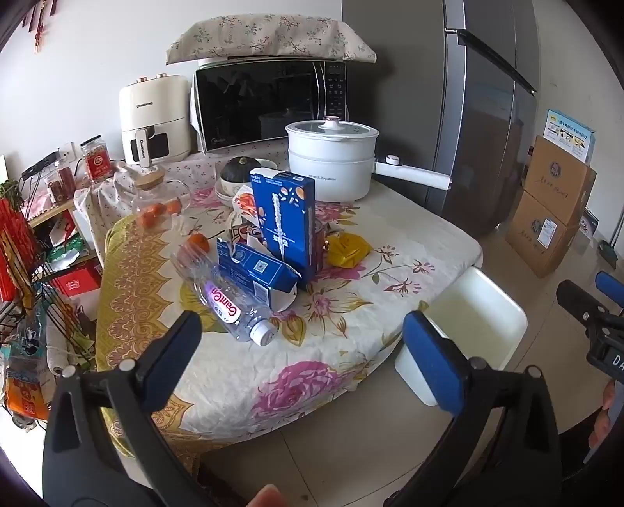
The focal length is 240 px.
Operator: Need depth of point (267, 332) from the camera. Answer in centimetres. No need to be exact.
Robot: 27 centimetres.
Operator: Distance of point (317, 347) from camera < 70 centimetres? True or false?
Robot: True.
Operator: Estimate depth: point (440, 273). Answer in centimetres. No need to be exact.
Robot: Somewhere near 38 centimetres.
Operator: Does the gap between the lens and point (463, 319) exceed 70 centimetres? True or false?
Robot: False.
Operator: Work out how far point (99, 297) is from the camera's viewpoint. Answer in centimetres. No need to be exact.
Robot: It's roughly 34 centimetres from the lens.
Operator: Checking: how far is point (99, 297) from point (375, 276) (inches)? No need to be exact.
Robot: approx 21 inches
